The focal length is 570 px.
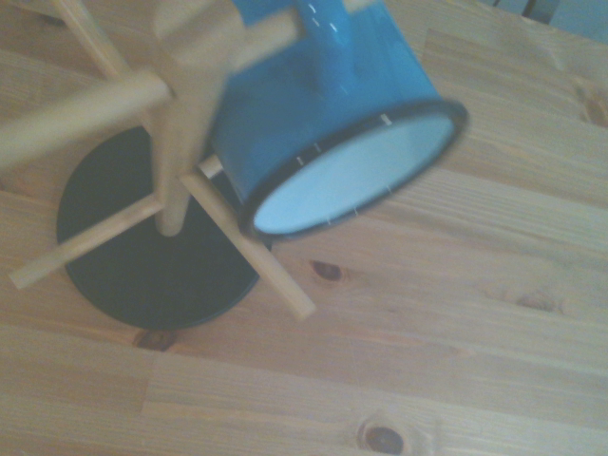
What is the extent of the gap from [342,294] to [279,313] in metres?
0.053

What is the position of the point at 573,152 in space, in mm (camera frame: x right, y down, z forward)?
(245, -69, 529)

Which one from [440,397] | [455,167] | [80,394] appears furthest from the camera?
[455,167]

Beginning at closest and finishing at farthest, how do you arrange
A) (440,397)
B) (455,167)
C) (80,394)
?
(80,394) → (440,397) → (455,167)

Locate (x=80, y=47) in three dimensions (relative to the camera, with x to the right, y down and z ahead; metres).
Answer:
(-0.172, -0.140, 0.449)

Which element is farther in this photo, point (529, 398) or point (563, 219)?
point (563, 219)

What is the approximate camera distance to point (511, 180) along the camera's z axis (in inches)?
20.12

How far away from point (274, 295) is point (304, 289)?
2.5 centimetres

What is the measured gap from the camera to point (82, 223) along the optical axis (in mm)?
416

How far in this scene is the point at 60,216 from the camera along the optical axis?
0.415 meters

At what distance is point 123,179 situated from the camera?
42.8 centimetres

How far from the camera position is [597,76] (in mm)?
551

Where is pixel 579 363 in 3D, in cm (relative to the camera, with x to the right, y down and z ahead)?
(23.7, 11.7, 50.0)

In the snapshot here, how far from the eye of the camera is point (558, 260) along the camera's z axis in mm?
510

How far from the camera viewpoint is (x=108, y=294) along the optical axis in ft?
1.358

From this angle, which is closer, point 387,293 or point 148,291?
point 148,291

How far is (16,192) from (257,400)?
0.769ft

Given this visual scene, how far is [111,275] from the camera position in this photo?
41.5cm

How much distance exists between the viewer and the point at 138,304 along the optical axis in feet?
1.366

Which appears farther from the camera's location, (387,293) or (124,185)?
(387,293)

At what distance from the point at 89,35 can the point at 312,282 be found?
27.9 centimetres

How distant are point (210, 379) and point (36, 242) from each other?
0.161 meters

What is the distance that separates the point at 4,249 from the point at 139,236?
94 millimetres
